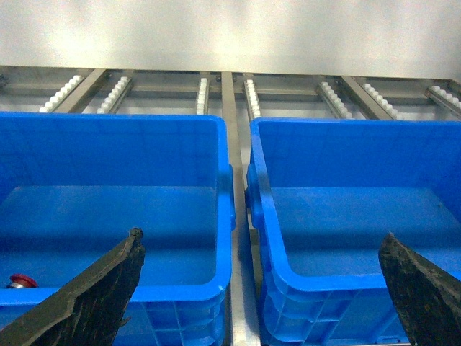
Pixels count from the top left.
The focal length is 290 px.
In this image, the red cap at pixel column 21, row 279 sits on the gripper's left.
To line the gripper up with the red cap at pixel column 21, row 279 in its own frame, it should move 0.307 m left and 0.251 m down.
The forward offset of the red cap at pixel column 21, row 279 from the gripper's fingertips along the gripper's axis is 0.196 m.
